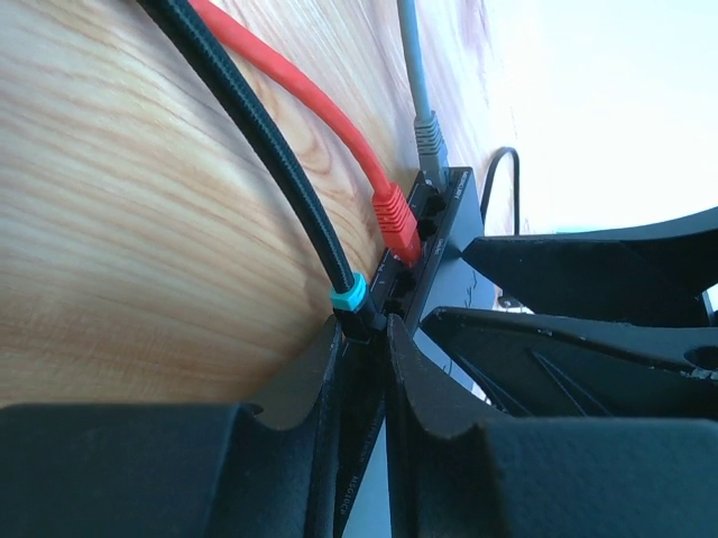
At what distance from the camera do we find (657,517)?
1.15 inches

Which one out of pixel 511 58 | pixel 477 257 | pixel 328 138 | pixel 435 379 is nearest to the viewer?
pixel 435 379

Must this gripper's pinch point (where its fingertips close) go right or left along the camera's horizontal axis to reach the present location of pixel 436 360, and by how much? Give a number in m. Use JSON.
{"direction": "right", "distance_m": 0.029}

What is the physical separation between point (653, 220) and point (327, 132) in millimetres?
793

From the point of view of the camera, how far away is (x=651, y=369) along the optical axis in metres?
0.119

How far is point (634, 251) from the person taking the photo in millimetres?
164

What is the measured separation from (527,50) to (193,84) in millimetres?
427

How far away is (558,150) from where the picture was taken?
630 millimetres

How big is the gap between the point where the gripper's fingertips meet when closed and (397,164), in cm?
7.9

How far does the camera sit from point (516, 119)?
40.8 cm

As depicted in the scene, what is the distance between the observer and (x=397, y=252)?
17.0 cm

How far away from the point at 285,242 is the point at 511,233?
1.148 ft

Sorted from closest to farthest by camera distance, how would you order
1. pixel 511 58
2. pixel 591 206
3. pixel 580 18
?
pixel 511 58
pixel 580 18
pixel 591 206

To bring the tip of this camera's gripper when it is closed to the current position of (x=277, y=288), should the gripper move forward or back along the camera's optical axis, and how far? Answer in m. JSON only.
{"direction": "back", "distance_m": 0.024}

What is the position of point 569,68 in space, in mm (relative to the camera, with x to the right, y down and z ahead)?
(227, -228, 486)

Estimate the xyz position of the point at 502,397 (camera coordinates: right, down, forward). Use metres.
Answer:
(0.047, 0.043, 0.151)

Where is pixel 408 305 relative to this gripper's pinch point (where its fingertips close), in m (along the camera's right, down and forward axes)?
(0.017, -0.008, 0.012)

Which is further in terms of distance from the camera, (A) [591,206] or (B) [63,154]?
(A) [591,206]

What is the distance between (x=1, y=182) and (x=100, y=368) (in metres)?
0.036

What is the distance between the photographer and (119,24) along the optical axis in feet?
0.257

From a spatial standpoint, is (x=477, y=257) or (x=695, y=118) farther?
(x=695, y=118)

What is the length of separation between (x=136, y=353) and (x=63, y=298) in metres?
0.018

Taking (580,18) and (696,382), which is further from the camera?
(580,18)

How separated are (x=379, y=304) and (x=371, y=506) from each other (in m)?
0.067

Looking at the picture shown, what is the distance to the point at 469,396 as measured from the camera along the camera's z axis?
86mm

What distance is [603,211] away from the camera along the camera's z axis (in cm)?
76.3

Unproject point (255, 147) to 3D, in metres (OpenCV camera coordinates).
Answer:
(-0.025, -0.028, 0.097)
